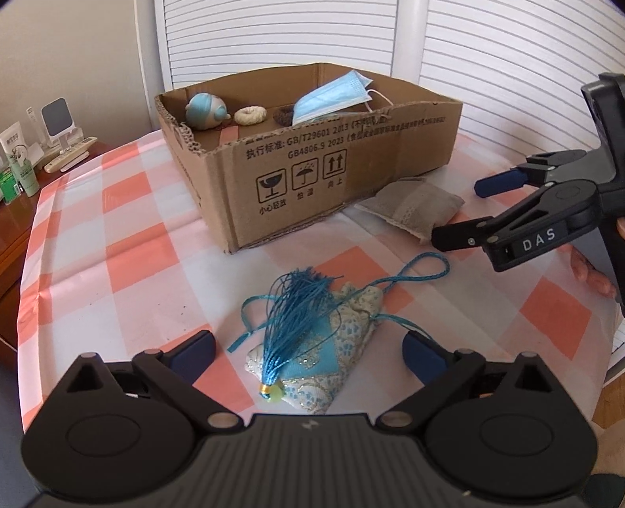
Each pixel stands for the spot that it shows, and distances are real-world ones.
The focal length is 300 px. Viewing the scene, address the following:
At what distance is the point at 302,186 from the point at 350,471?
0.172 metres

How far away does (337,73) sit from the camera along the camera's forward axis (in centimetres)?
36.9

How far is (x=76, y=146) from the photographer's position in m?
0.454

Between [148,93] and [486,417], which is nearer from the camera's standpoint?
[486,417]

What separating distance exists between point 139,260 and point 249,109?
25.1 cm

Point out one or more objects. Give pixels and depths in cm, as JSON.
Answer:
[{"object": "blue face mask", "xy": [331, 100], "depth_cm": 28.6}, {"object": "small round toy", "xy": [204, 111], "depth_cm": 29.8}, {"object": "tasselled sachet", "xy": [313, 354], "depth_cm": 12.9}, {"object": "cardboard box", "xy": [313, 172], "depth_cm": 18.9}]

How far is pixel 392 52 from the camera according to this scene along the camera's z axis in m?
0.441

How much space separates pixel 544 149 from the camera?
1.189ft

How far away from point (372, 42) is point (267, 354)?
56.4cm

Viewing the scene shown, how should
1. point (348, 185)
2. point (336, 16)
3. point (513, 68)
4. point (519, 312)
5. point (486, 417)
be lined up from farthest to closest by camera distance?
1. point (336, 16)
2. point (513, 68)
3. point (348, 185)
4. point (519, 312)
5. point (486, 417)

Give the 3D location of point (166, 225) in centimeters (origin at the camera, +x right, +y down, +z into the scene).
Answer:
(-11.9, -2.4, 22.0)

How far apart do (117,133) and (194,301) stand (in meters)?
0.906

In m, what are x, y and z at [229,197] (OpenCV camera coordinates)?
(-0.048, -0.033, 0.163)

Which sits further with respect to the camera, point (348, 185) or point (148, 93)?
point (148, 93)

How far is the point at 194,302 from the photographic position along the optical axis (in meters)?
0.170

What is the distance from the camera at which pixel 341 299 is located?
0.150 m

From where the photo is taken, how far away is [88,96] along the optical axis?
1.933 feet

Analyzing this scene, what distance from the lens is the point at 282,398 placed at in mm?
129
